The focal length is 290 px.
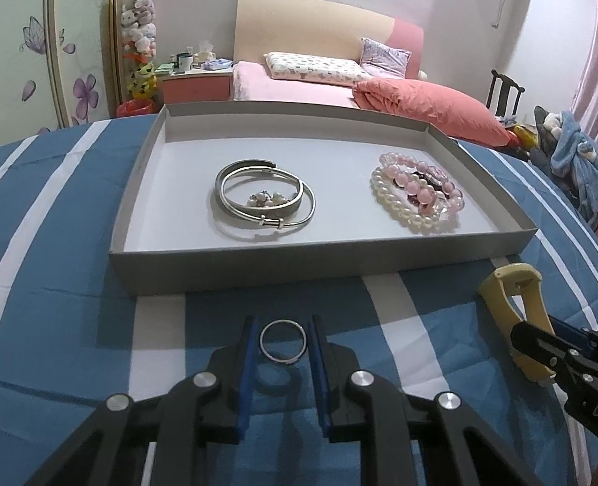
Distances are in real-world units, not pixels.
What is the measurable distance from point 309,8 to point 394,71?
79.2 cm

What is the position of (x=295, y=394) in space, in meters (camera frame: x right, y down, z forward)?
(-0.001, 0.069, 0.118)

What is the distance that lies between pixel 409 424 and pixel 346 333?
0.084m

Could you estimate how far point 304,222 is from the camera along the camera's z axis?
0.196m

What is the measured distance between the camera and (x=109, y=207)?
18.3 centimetres

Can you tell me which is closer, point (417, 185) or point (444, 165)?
point (417, 185)

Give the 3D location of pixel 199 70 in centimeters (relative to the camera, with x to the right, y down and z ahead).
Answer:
(-61.7, -111.7, 153.2)

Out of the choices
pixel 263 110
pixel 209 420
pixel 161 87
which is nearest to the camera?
pixel 209 420

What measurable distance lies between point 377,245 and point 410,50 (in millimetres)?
2482

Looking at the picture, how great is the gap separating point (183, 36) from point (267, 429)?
2.253m

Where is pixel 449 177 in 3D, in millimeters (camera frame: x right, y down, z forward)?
(177, -78, 299)

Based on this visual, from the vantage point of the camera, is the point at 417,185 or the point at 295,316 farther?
the point at 417,185

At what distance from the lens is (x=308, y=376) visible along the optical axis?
12.5 cm

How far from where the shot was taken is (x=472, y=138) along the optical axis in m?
1.118

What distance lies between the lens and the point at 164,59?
1.612 m

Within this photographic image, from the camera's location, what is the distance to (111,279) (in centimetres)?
14.2

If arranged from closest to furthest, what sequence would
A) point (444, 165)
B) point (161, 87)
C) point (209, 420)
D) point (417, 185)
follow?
1. point (209, 420)
2. point (417, 185)
3. point (444, 165)
4. point (161, 87)

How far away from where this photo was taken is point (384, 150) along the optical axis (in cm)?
31.1

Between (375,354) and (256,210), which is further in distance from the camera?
(256,210)

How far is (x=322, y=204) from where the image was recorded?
0.218 meters

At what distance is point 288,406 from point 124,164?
0.793ft

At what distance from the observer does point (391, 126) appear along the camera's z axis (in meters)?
0.328
